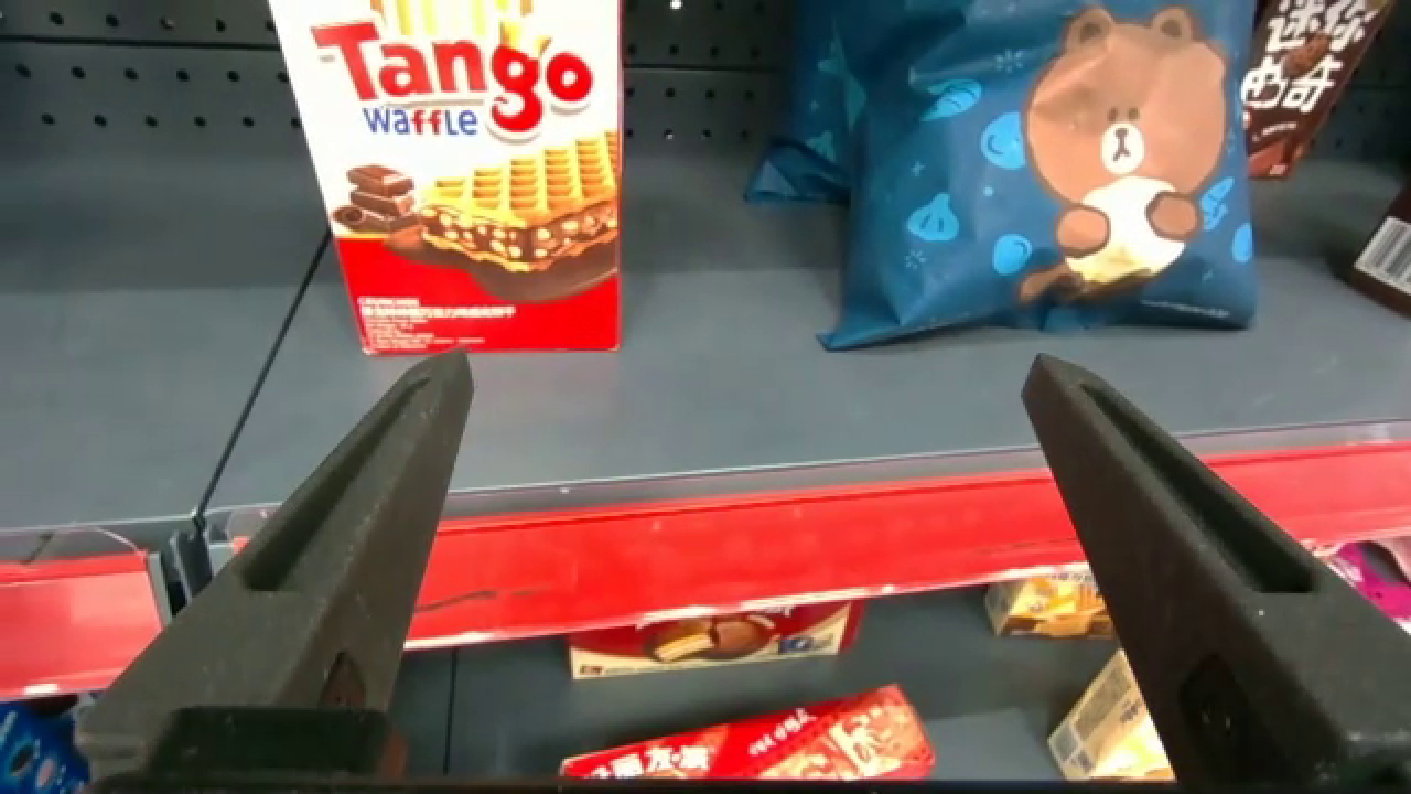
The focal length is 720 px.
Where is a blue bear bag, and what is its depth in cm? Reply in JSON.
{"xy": [1050, 186], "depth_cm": 26.1}
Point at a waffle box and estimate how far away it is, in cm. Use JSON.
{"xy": [457, 91], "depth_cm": 21.6}
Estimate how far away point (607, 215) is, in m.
0.244
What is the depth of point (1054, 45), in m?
0.256
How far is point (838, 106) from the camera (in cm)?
36.1
